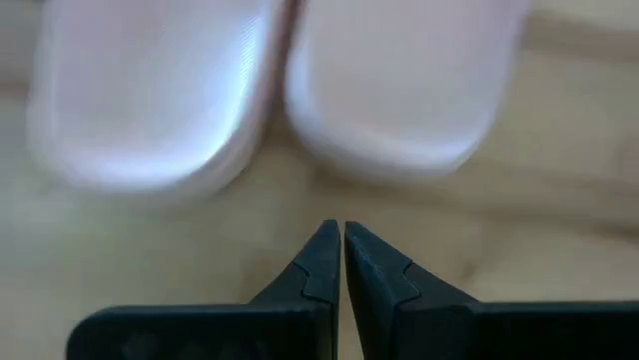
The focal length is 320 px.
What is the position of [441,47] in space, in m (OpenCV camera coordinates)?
(0.042, -0.046, 0.111)

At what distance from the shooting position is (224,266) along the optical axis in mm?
135

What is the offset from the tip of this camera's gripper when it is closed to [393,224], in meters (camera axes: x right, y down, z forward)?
(0.021, 0.000, 0.028)

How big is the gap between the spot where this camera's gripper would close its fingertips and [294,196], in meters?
0.037

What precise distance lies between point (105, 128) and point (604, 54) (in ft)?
0.682

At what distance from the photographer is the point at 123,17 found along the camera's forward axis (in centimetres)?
11.1

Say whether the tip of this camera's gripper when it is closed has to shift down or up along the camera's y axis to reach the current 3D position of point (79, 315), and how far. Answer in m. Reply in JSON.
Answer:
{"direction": "down", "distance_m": 0.037}

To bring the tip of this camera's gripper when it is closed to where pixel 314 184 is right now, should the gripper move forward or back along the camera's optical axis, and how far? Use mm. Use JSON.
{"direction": "forward", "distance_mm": 29}

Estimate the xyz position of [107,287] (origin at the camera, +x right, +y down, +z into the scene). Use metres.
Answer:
(-0.087, 0.044, 0.133)

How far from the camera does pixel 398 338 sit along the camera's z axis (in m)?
0.061

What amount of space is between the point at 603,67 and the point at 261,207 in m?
0.165

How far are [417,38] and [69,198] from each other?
5.95 inches

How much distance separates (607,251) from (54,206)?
0.777 ft

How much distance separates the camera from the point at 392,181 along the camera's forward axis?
0.139m

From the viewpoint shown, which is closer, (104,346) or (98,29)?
(104,346)

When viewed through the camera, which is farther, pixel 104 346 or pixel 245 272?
pixel 245 272

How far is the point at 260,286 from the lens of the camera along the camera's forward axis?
5.30 inches

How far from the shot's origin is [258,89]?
11.6 cm

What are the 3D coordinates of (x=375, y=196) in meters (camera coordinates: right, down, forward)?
(0.024, 0.007, 0.138)

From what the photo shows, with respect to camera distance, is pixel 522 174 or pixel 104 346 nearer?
pixel 104 346

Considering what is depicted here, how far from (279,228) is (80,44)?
9.6 cm

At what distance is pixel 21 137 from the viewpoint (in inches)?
5.35

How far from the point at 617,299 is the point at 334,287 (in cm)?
14.8

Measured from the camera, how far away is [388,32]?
11.0 cm

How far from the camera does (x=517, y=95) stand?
0.469ft
